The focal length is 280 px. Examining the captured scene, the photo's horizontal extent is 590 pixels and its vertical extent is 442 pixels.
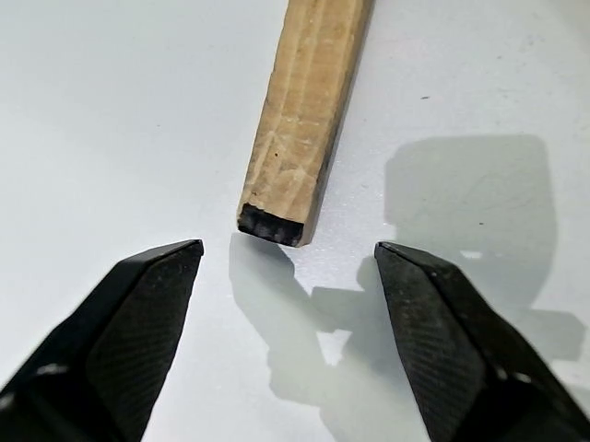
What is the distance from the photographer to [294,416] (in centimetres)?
11.2

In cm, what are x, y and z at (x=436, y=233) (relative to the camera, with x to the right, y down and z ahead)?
(5.2, -0.1, 10.2)

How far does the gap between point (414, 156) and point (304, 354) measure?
88 millimetres

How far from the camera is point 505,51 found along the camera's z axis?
0.317ft

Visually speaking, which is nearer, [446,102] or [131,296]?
[131,296]

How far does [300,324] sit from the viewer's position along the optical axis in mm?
114

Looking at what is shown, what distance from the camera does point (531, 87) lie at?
95 millimetres

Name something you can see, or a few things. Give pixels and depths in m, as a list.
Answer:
- short loose crossbar (300,119): 0.099 m

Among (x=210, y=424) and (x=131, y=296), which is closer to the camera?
(x=131, y=296)

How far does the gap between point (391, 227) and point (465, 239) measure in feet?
0.083

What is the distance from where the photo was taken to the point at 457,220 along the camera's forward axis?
0.100m

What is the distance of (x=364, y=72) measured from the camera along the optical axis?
108 millimetres

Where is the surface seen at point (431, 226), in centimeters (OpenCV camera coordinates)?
(5.0, -0.3, 10.2)

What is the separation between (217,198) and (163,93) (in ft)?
0.192

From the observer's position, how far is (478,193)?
99 mm

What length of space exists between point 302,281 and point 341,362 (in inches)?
1.37

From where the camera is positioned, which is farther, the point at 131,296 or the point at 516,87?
the point at 516,87

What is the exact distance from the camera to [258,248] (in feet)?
0.390
